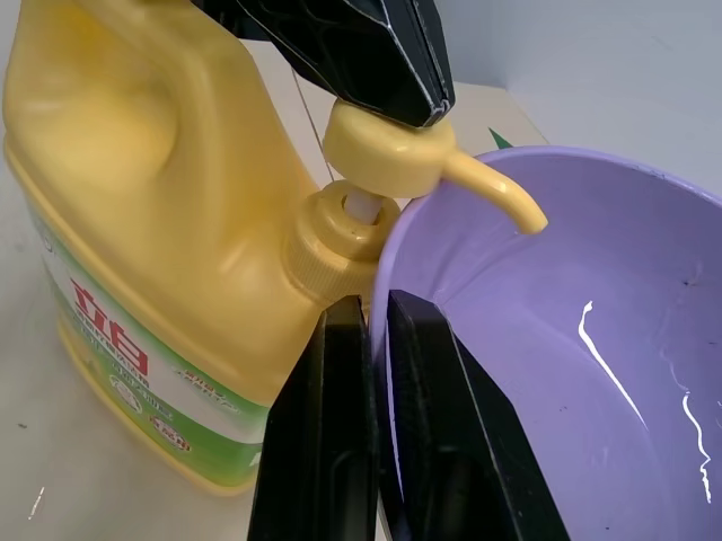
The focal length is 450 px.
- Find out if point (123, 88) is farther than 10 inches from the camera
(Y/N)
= N
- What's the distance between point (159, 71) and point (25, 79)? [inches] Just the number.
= 2.1
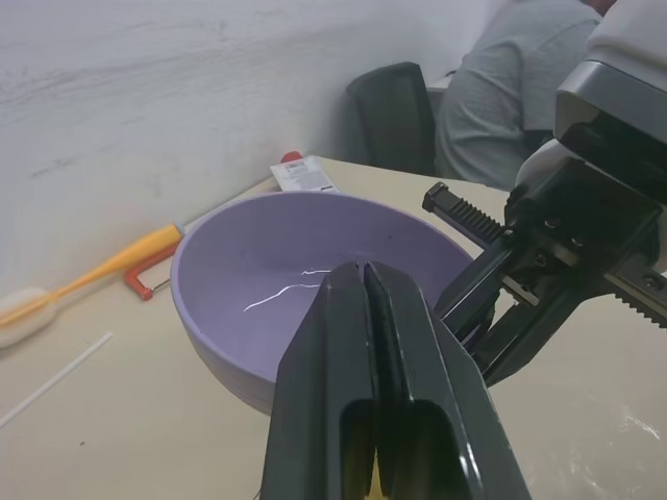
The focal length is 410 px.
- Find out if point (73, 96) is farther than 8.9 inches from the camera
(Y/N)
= Y
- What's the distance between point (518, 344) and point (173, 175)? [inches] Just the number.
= 25.9
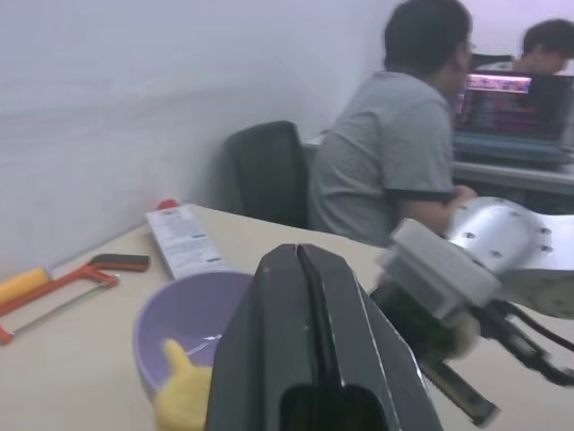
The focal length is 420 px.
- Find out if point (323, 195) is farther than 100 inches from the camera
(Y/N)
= N
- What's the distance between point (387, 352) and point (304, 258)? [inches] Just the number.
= 1.0
